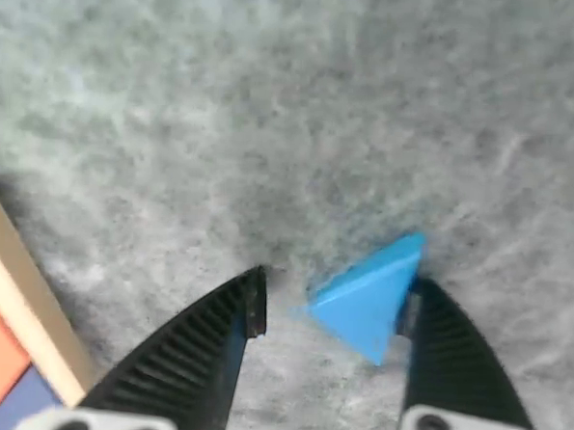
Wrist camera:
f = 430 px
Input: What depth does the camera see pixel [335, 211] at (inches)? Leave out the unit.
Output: 3.9
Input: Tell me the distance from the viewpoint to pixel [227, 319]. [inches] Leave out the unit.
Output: 4.1
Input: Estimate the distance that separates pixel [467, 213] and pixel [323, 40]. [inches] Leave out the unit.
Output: 2.0
